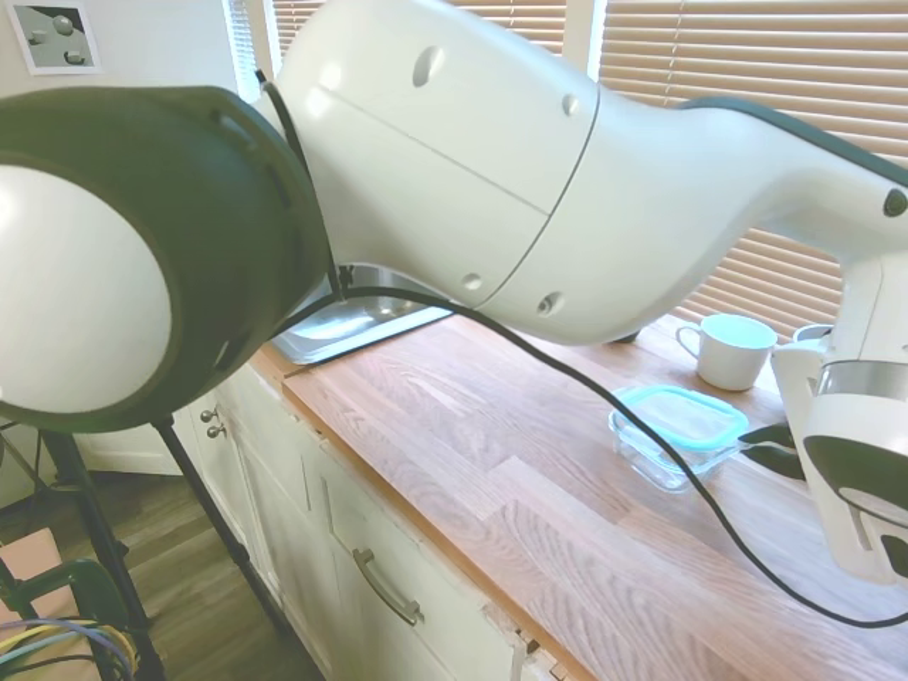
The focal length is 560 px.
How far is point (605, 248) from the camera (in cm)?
18.8
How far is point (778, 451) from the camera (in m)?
0.53
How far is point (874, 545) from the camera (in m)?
0.43
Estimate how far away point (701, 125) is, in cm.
22.0
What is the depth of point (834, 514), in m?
0.46
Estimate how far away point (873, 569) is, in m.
0.43
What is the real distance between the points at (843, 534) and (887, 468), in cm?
22.6
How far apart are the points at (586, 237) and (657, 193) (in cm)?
3.1
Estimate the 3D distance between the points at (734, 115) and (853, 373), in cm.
16.3
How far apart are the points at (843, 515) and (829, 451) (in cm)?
20.6
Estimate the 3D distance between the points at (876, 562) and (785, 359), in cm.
16.8
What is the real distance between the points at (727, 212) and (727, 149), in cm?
2.8
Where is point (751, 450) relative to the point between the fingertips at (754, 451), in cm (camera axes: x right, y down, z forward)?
-1.0, -0.4, -1.4
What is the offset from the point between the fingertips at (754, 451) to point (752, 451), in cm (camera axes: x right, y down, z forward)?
-1.0, -0.3, -1.5
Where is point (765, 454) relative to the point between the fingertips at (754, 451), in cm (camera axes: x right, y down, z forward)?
-0.8, -0.4, -3.5
